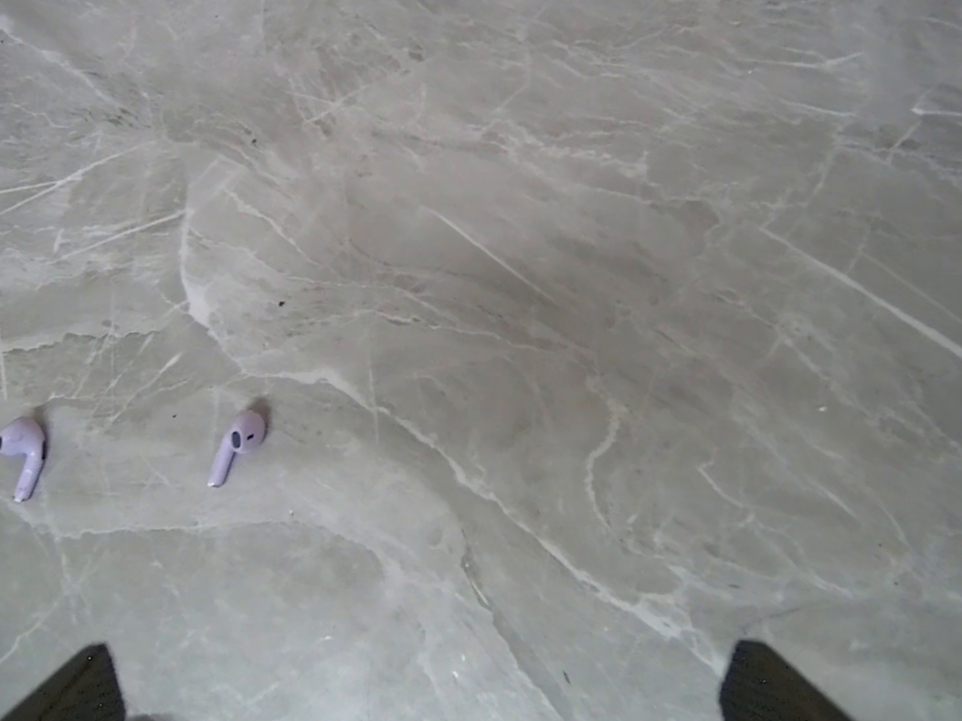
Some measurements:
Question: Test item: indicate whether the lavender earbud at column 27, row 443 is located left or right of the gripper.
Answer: left

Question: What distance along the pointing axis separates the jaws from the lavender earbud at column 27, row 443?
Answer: approx. 14.9cm

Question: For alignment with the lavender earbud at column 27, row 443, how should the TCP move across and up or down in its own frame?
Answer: left: 16.3cm, down: 6.8cm

